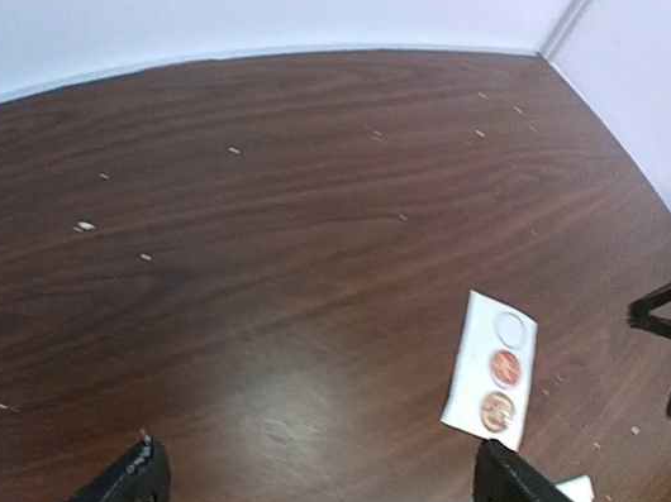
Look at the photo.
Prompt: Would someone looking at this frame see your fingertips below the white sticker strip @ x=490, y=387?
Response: Yes.

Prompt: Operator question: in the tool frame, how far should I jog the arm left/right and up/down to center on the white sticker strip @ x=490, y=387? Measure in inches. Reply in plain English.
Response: The alignment correction needed for the white sticker strip @ x=490, y=387 in the gripper's own frame is 5.0 inches to the right and 5.1 inches down.

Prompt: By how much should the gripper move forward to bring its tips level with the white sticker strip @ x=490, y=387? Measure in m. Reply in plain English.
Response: For the fingertips to be even with the white sticker strip @ x=490, y=387, the arm must advance 0.159 metres.

